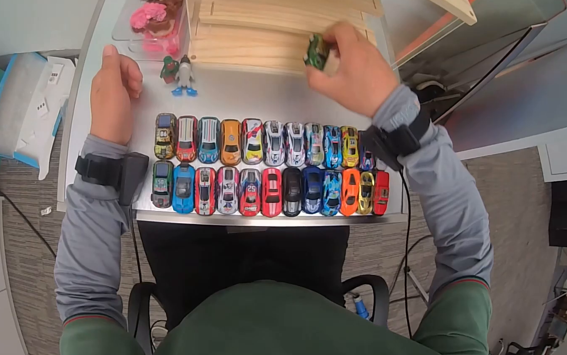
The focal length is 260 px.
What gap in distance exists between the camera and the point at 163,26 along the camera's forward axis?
0.877 feet

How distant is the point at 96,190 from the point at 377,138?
361 mm

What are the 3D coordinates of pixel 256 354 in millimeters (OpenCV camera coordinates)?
(-22, 213, 256)

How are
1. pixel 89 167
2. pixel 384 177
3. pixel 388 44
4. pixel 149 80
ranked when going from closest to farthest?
pixel 89 167 < pixel 149 80 < pixel 384 177 < pixel 388 44

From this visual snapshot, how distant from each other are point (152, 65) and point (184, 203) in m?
0.218

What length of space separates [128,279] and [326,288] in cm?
83.2

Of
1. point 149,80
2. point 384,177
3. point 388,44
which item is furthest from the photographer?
point 388,44

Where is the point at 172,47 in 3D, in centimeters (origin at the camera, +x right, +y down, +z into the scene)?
(-15.4, -18.8, 31.2)

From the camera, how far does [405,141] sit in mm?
279

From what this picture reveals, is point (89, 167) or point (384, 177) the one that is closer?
point (89, 167)

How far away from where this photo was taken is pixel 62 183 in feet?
0.930

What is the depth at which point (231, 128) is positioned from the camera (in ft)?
1.124

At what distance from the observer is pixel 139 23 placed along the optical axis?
0.811ft

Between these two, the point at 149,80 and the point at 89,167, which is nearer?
the point at 89,167

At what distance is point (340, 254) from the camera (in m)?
0.582

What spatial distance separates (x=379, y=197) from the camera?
0.401 meters

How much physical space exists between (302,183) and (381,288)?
372 millimetres

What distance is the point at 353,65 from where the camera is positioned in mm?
269

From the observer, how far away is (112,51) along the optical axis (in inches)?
8.93

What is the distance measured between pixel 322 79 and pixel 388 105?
0.278 feet

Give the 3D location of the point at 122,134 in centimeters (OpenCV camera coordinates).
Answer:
(-20.3, -5.4, 27.9)

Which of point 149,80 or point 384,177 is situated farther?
point 384,177

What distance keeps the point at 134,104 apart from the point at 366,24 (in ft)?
1.464
